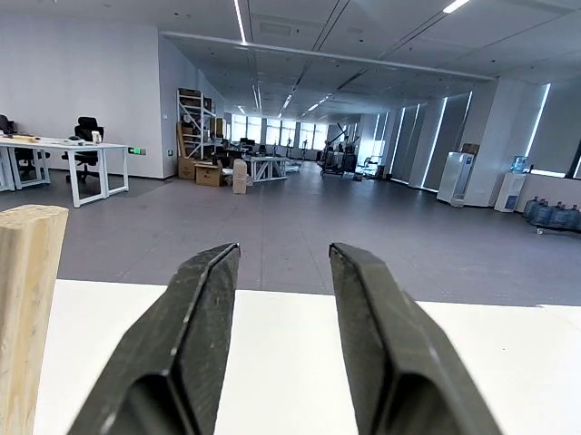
Give me the depth of the point at (372, 263). [millimetres] Write numbers in words.
Answer:
Seventy-four millimetres
Camera distance of the point at (539, 414)? [millimetres] Write numbers in words.
Answer:
Three hundred twenty millimetres
What's the spatial distance between the point at (372, 263) and the point at (539, 414)? [millimetres] Write numbers in words.
Answer:
Four hundred twenty-three millimetres
